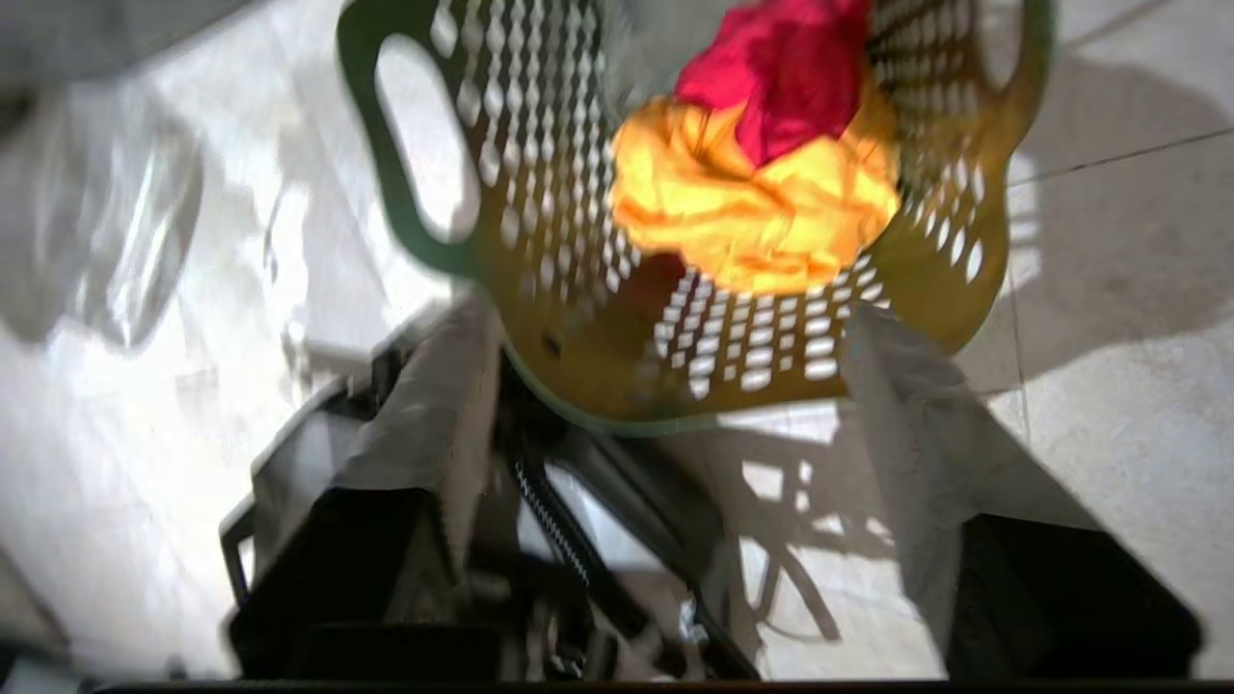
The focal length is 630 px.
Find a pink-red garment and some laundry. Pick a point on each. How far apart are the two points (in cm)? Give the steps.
Pink-red garment: pixel (782, 61), depth ≈ 45.0 cm
Laundry: pixel (773, 225), depth ≈ 45.8 cm
Gap across the image ≈ 11.7 cm
Depth gap = 45.8 − 45.0 = 0.8 cm
Straight-line distance = √(gap across the image² + depth gap²) = √(11.7² + 0.8²) = 11.7 cm
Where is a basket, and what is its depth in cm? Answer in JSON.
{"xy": [636, 372], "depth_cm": 44.1}
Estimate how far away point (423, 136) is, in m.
0.696
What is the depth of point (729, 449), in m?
0.743
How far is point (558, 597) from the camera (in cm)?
54.3
